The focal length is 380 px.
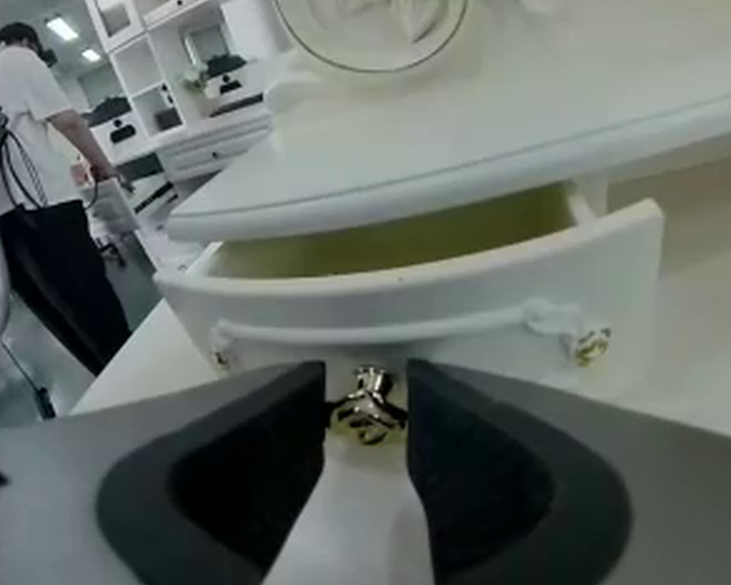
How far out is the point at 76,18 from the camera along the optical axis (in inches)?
95.13

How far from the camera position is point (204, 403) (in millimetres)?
86

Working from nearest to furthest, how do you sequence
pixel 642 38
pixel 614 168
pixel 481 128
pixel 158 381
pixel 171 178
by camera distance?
pixel 614 168
pixel 481 128
pixel 642 38
pixel 158 381
pixel 171 178

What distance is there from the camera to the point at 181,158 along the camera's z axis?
4.473 feet

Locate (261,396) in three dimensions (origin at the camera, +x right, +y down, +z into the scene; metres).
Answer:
(-0.025, 0.026, 0.095)

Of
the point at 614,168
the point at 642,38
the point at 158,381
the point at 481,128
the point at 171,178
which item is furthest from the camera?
the point at 171,178

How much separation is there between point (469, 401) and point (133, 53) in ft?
6.965

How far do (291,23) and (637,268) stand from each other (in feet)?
0.712

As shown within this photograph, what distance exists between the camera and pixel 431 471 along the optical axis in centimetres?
10.9

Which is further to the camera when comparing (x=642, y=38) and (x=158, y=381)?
(x=158, y=381)

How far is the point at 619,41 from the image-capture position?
6.14 inches

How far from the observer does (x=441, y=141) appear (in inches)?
5.01

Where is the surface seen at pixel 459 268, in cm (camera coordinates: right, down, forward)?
(2.6, -0.6, 10.6)

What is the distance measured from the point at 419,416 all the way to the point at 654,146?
10.7 centimetres

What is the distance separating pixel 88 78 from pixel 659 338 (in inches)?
161.79

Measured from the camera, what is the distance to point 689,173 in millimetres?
203

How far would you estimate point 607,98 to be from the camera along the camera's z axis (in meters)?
0.112

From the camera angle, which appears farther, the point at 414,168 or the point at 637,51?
the point at 637,51

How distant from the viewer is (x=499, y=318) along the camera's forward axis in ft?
0.362

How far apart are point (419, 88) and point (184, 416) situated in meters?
0.203

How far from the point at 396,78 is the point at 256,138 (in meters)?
1.217

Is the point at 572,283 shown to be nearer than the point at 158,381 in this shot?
Yes

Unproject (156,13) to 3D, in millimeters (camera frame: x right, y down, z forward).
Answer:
(-974, -1195, 1253)
